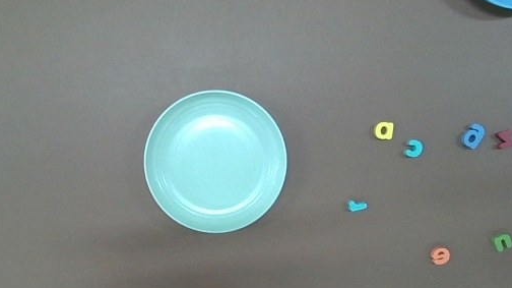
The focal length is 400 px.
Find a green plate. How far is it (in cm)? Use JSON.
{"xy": [216, 157], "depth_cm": 56.2}
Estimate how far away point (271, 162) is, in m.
0.555
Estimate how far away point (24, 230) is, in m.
0.584
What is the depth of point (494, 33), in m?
0.541
